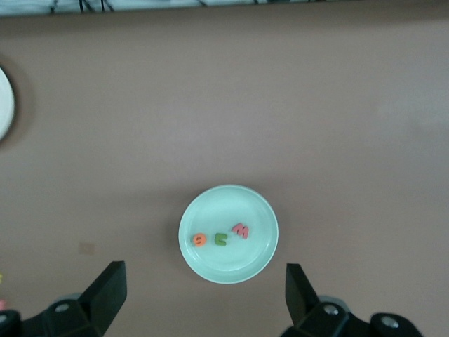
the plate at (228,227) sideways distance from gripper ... Right 0.7 inches.
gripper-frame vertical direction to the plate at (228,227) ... Down.
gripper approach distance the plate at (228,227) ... 15.2 inches.
